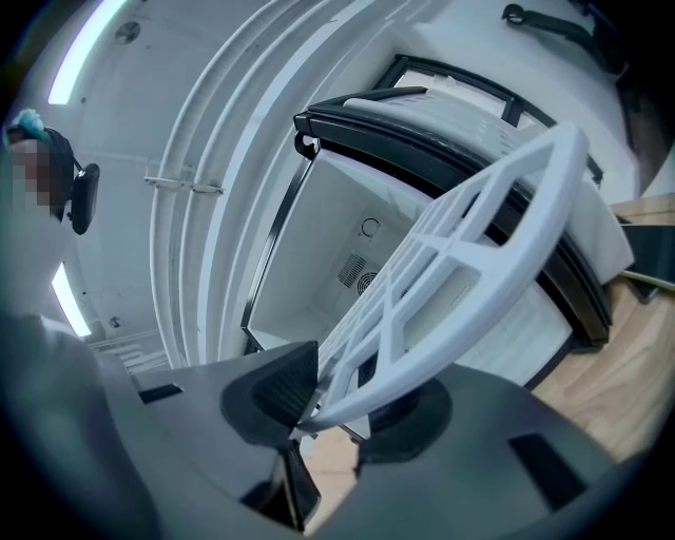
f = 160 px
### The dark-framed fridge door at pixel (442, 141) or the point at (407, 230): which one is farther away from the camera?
The point at (407, 230)

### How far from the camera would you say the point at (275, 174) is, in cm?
About 77.7 centimetres

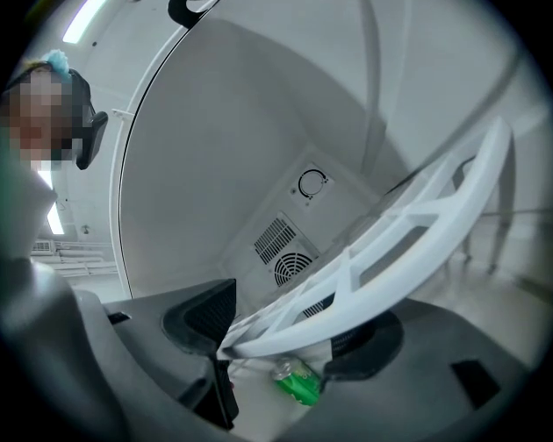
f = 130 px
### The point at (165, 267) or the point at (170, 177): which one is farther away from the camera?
The point at (165, 267)

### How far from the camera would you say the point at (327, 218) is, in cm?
About 18.6 centimetres

